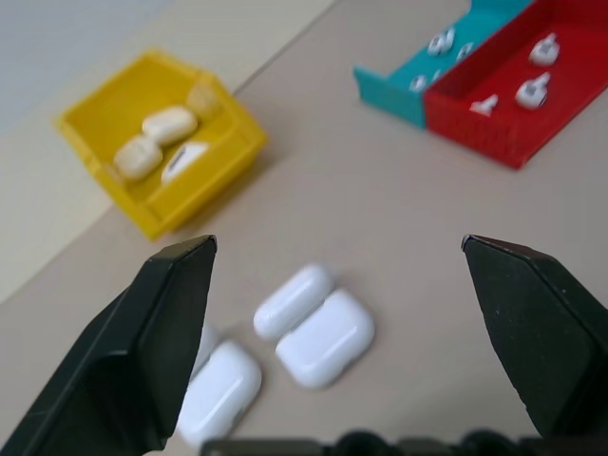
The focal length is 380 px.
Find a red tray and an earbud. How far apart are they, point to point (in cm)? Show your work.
Red tray: at (509, 137), depth ≈ 21.3 cm
Earbud: at (545, 52), depth ≈ 26.2 cm
Difference in the image plane ≈ 9.0 cm
Depth difference = 26.2 − 21.3 = 4.9 cm
Distance = √(difference in the image plane² + depth difference²) = √(9.0² + 4.9²) = 10.2 cm
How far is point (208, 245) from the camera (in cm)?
9.5
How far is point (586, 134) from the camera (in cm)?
22.2
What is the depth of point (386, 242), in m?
0.228
